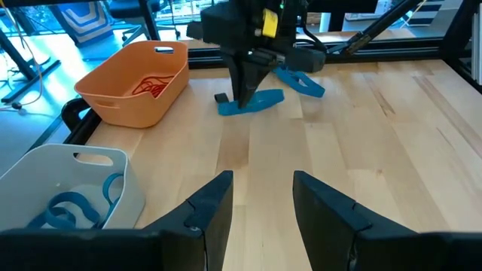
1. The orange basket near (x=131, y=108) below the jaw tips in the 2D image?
No.
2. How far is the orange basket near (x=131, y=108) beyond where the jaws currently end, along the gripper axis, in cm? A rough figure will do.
About 29 cm along the axis.
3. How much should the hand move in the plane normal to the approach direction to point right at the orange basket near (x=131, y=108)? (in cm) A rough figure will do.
Shift 19 cm left and 3 cm down.
